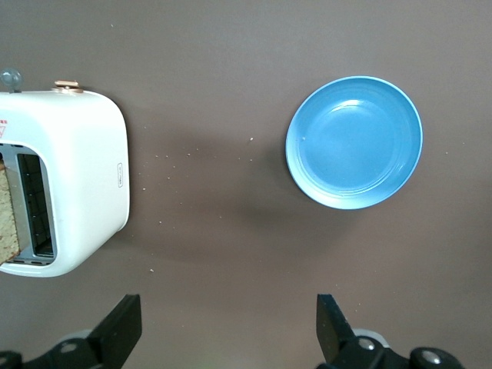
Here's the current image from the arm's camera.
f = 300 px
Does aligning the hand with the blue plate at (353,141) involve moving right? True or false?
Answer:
true
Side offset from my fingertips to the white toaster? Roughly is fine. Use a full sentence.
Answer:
The left/right displacement of the white toaster relative to the tool tip is 19 cm to the left.
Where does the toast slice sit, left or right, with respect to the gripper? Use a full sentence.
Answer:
With respect to the fingers, the toast slice is located on the left.
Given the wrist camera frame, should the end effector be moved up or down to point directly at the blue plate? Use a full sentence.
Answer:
In the wrist camera frame, the gripper points at the blue plate by going up.
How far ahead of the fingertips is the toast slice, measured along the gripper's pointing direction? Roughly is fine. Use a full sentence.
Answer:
Counting only the direction the gripper points, the toast slice is ahead of the jaw tips by 18 cm.
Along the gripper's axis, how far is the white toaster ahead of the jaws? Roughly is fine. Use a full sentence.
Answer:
Along the gripper's pointing direction, the white toaster lies ahead of the fingertips by 19 cm.
